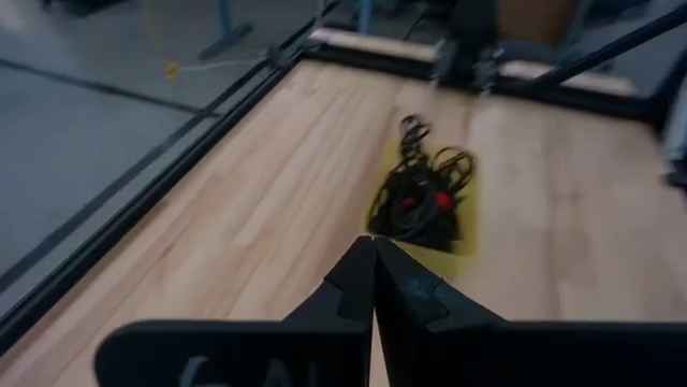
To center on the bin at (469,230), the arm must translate right.
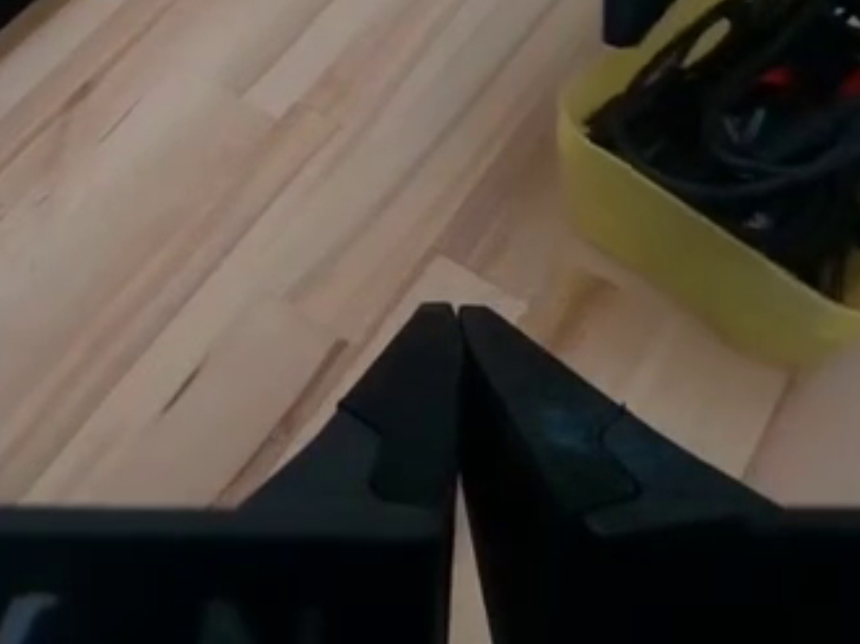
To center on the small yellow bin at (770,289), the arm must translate right.
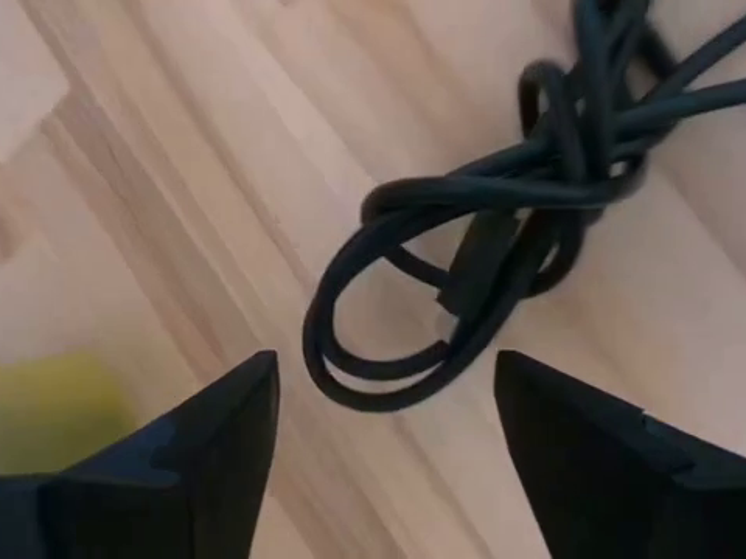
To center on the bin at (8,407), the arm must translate left.
